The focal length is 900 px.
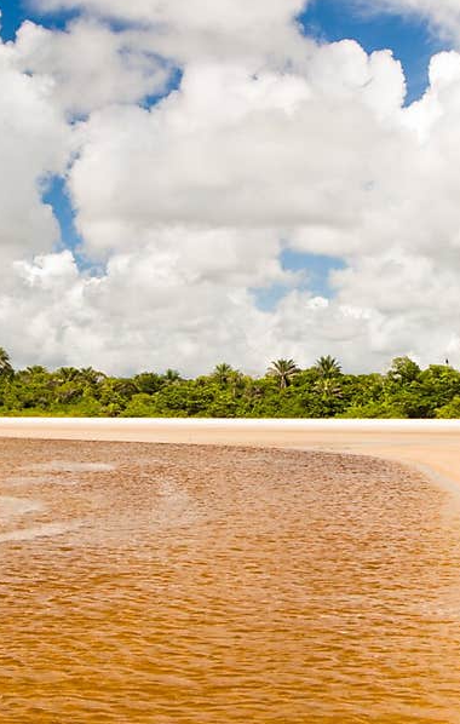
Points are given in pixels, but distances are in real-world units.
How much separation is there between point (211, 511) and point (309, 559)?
7.52 m

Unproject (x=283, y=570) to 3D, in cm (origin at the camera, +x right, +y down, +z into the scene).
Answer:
(92, 358, 1497)

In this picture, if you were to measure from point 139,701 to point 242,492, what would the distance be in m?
19.8

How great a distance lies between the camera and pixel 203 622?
11478 mm

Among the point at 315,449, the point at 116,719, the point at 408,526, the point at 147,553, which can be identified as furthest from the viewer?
the point at 315,449

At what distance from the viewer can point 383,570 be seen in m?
14.9

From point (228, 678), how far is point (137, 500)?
16.7 metres

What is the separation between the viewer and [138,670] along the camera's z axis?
9534mm

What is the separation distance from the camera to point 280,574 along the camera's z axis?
14655 mm

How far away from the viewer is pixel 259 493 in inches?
1097

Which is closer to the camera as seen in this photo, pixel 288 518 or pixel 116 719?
pixel 116 719

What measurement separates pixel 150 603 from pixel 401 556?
5.60 metres

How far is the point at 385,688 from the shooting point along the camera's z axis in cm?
888

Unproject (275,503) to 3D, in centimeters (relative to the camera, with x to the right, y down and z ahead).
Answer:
(129, 407, 2511)

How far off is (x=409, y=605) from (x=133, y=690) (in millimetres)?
4927

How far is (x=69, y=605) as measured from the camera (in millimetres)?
12602

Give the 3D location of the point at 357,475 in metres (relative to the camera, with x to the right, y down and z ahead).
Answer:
(4.92, 4.50, 34.28)

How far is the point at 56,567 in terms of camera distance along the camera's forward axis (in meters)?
15.5

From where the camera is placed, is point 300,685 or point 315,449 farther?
point 315,449

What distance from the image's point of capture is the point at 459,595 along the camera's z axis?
42.2 feet

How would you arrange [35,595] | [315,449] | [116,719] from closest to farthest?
[116,719]
[35,595]
[315,449]

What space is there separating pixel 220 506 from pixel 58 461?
19971 mm
